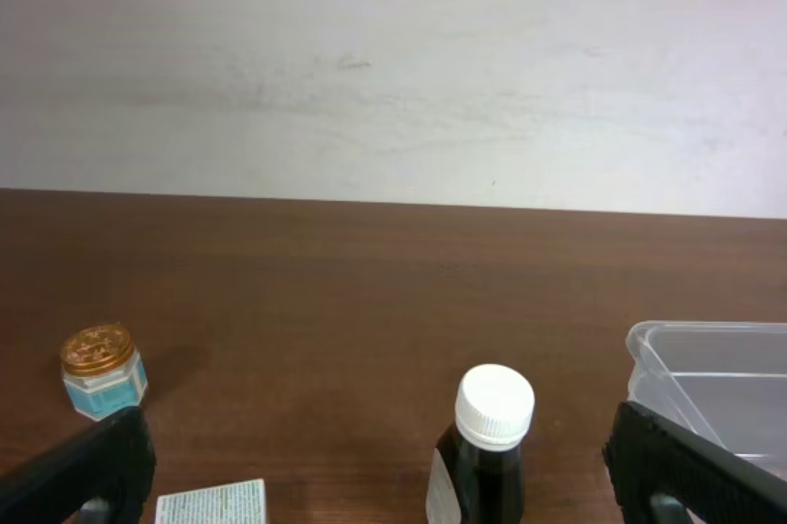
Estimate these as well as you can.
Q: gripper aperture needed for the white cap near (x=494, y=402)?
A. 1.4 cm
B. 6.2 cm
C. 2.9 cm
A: C.
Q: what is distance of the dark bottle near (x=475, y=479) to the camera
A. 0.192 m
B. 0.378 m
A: A.
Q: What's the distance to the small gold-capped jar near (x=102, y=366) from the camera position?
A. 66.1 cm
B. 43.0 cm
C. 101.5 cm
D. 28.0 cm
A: D.
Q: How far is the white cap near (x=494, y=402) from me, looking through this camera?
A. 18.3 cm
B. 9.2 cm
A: A.
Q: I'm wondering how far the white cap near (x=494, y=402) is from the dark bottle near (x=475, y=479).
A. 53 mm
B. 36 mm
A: B.
